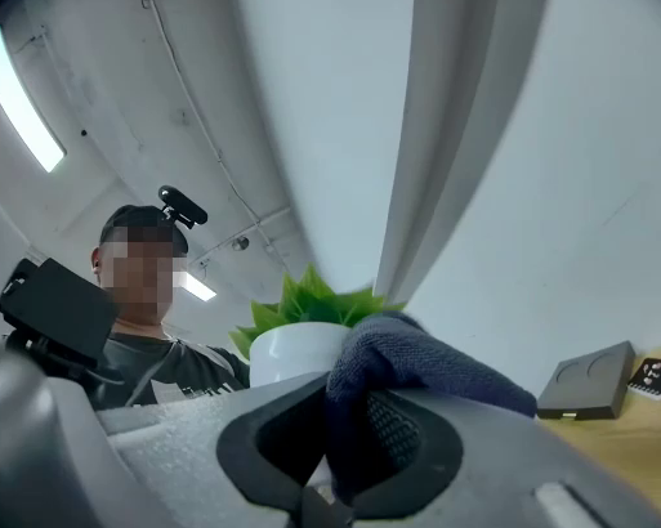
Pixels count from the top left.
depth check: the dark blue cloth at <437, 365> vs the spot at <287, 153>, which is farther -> The spot at <287, 153>.
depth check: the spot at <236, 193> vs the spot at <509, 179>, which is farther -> The spot at <236, 193>.
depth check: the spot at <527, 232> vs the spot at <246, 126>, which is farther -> The spot at <246, 126>.
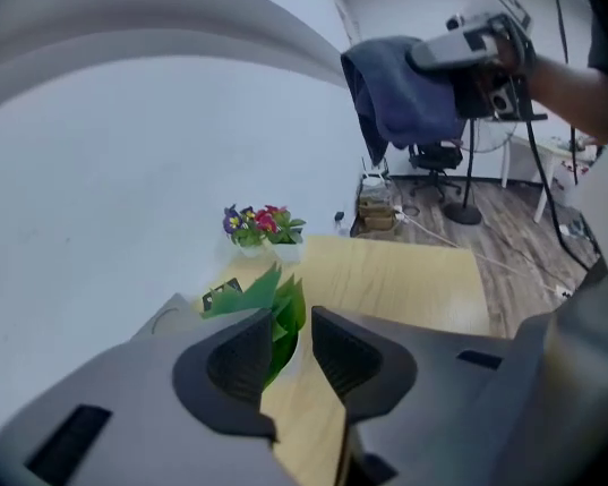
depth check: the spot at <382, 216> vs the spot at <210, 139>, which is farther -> The spot at <382, 216>.
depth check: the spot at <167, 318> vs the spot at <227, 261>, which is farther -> The spot at <227, 261>.
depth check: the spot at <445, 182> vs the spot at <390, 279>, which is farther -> The spot at <445, 182>.
